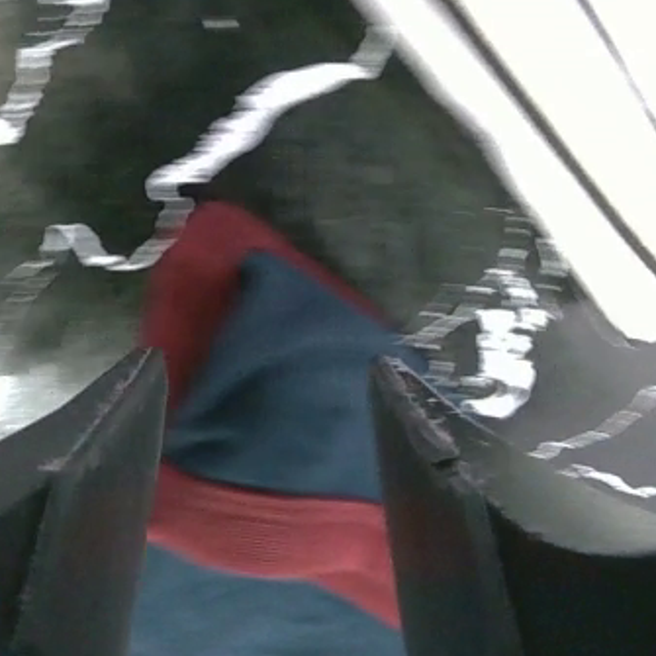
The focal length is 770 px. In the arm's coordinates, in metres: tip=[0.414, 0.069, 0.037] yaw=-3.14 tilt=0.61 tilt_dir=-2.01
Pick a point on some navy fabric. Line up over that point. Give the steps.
Navy fabric: pixel (275, 416)
Going straight down, the gripper lands at: (237, 332)
Offset right in the picture ~ 0.009 m
Offset up in the picture ~ -0.021 m
Picture right, in the arm's axes = (cos(yaw), sin(yaw)) = (cos(-3.14), sin(-3.14)) = (-1.000, -0.002)
Picture up, in the arm's axes = (-sin(yaw), cos(yaw)) = (0.002, -1.000)
Move = offset right * picture right + offset up * picture up = 0.009 * (-1.000, -0.002) + (-0.021) * (0.002, -1.000) = (-0.009, 0.021) m
New position = tip + move = (0.414, 0.069) + (-0.009, 0.021) = (0.405, 0.090) m
Length of the move = sqrt((-0.009)**2 + 0.021**2) = 0.023 m
Already lined up (within 0.02 m)? 0.023 >= 0.02, so no
